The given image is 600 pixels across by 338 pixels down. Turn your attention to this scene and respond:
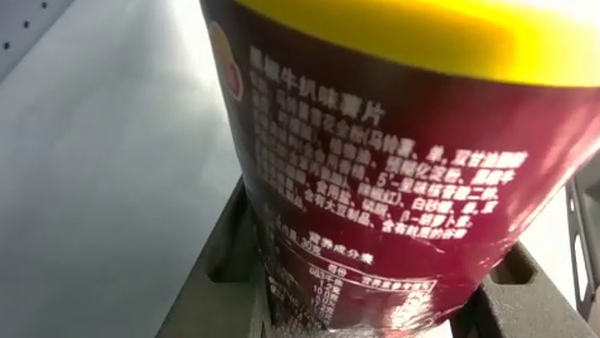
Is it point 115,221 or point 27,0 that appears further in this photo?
point 27,0

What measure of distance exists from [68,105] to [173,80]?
7.1cm

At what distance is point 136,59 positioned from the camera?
12.58 inches

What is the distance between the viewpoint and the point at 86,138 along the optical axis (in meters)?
0.273

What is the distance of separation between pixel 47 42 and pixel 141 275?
218 mm

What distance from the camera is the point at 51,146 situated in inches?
10.52

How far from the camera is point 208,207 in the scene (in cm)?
24.5

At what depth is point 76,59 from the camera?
0.317 meters

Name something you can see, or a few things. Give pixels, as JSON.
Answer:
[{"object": "can", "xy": [398, 194]}]

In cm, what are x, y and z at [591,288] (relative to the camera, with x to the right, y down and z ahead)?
(28.4, 11.6, 38.5)

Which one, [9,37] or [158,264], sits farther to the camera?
[9,37]

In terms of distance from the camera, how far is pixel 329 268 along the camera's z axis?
0.209ft

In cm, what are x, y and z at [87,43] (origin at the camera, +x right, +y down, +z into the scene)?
(-16.4, -9.7, 32.9)

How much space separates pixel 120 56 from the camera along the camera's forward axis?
322 mm

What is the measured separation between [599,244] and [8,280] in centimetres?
49.9

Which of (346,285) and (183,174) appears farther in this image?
(183,174)

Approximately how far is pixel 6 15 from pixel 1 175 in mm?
124

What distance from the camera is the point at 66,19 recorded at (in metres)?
0.346
